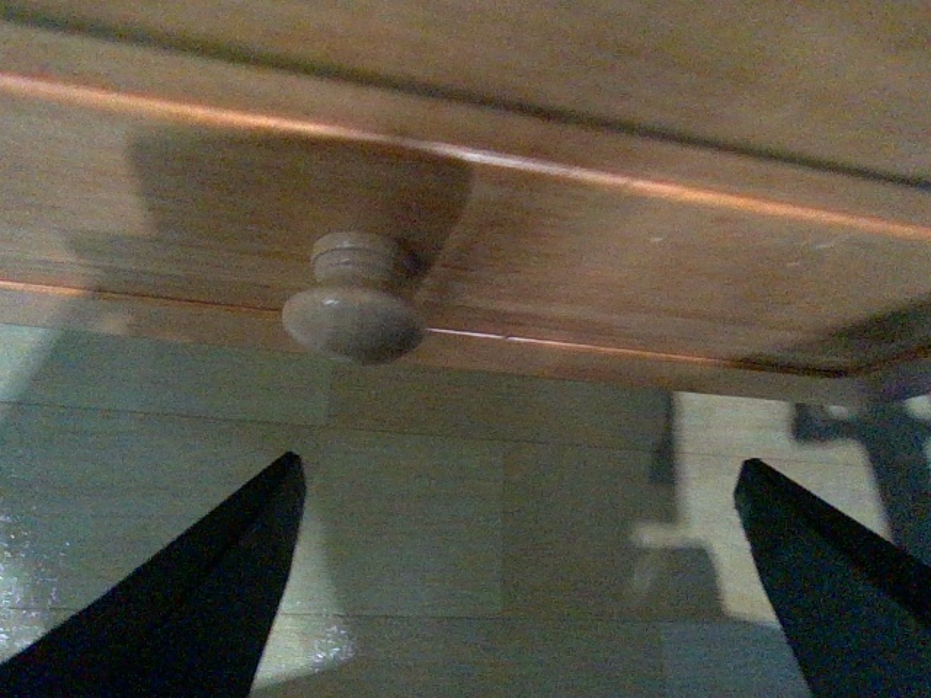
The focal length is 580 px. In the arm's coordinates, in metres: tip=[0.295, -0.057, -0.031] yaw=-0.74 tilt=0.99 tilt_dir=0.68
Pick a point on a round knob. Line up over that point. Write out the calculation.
Round knob: pixel (355, 298)
Where the gripper would land: (369, 588)
Gap right in the picture ≈ -0.031 m
Gap up in the picture ≈ 0.021 m
Picture right, in the arm's axes = (cos(yaw), sin(yaw)) = (cos(-0.74), sin(-0.74)) = (0.738, -0.674)
Picture up, in the arm's axes = (-sin(yaw), cos(yaw)) = (0.674, 0.738)
Move = gap right × picture right + gap up × picture up = -0.031 × (0.738, -0.674) + 0.021 × (0.674, 0.738) = (-0.009, 0.036) m
Goal = tip + move = (0.295, -0.057) + (-0.009, 0.036) = (0.286, -0.021) m
Distance to move = √((-0.009)² + 0.036²) = 0.037 m
Already lined up (within 0.02 m)? 0.037 ≥ 0.02, so no
